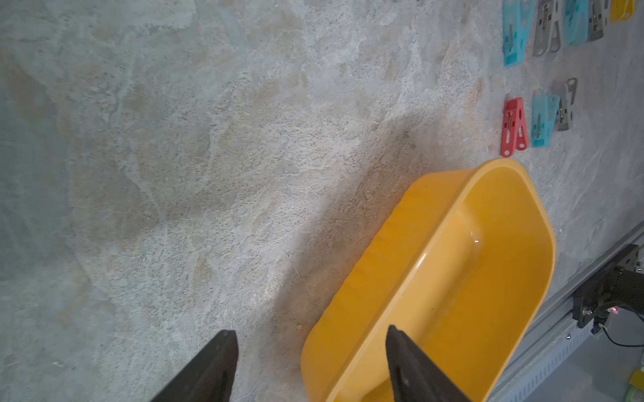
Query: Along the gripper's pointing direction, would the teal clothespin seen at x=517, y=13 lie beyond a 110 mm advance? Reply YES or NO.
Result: YES
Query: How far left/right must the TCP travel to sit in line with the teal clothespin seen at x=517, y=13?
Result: Right 205 mm
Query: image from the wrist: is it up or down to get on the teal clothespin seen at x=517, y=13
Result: Up
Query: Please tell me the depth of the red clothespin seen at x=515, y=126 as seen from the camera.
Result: Approximately 245 mm
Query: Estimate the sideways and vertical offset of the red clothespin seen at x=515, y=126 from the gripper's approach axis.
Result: Right 219 mm, up 52 mm
